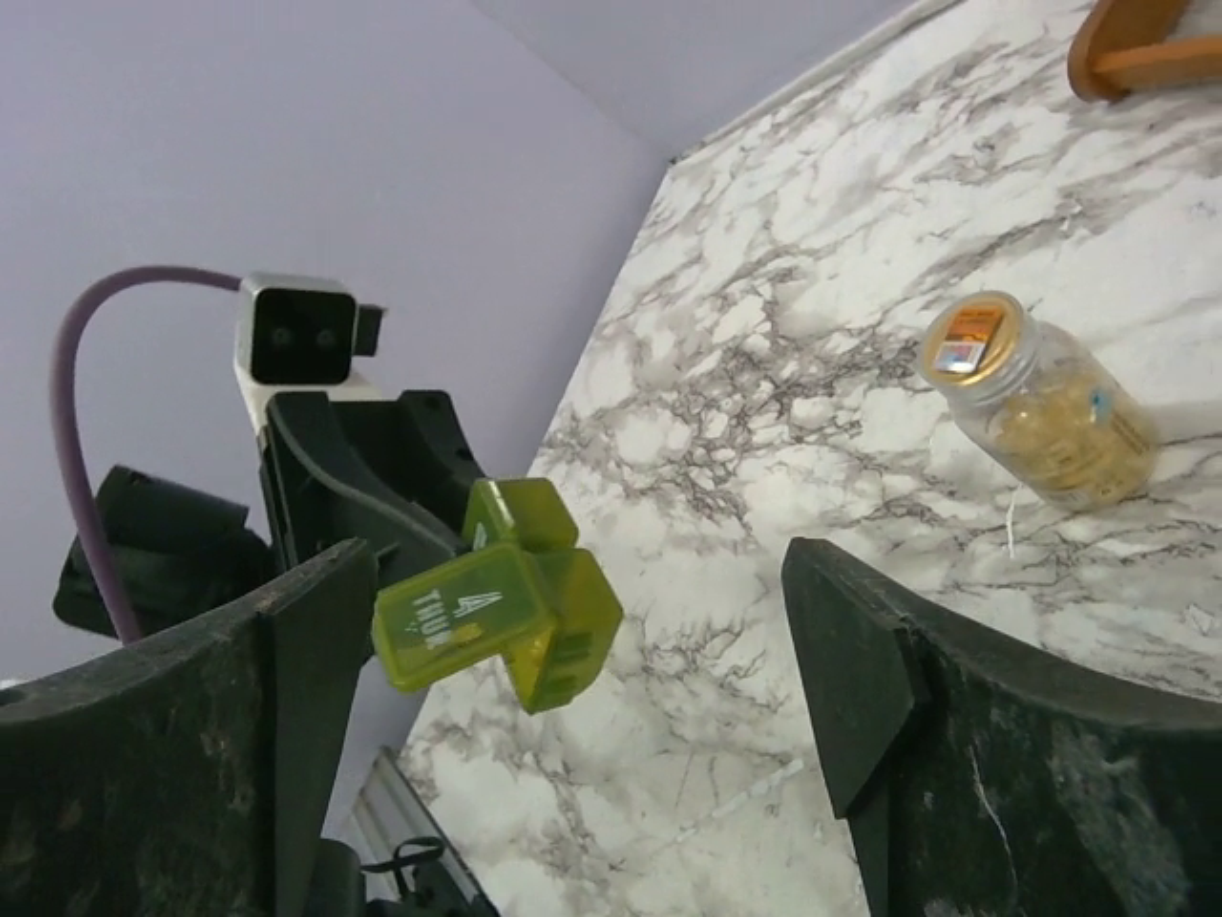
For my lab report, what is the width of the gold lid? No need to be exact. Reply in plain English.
The physical width of the gold lid comes out to 4 cm.
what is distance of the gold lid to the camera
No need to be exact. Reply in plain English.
The gold lid is at a depth of 25 cm.
